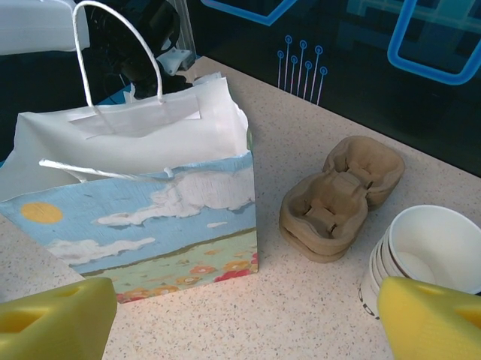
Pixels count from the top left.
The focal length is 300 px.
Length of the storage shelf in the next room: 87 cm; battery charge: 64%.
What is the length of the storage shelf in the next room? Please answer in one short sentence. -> The storage shelf is 87 cm long.
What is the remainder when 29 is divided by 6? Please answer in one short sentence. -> The remainder is 5.
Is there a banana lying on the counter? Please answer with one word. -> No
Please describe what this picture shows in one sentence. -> A paper bag with a painted landscape, a brown cardboard cup carrier and a stack of white cups stand on a speckled counter, with yellow gripper fingers visible at the bottom edge.
Measured only along the gripper's pointing direction, how far away from the fingertips is the cup carrier at (x=338, y=198) (mm)? -> About 304 mm.
Q: lateral offset of the cup carrier at (x=338, y=198) from the end effector's fingertips. (Unit: mm) -> Right: 137 mm.
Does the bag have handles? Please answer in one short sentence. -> Yes, the bag has white handles.
